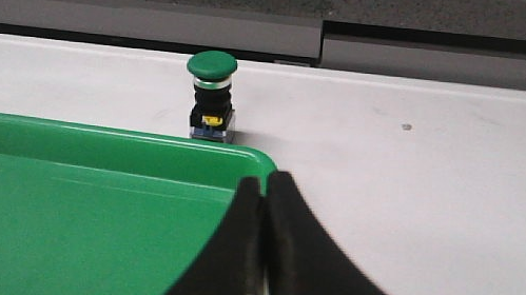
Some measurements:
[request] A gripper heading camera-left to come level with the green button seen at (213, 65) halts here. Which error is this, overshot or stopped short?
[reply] stopped short
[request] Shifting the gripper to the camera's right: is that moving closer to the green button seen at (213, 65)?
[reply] no
